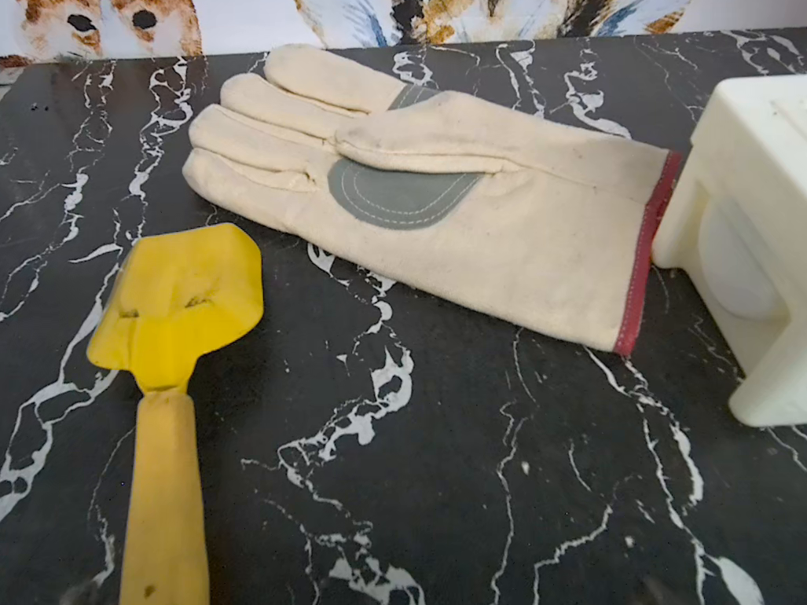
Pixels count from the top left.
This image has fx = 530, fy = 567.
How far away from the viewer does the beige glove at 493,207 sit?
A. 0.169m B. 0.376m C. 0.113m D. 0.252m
D. 0.252m

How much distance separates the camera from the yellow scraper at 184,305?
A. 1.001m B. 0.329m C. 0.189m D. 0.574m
C. 0.189m

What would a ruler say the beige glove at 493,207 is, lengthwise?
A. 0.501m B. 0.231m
B. 0.231m

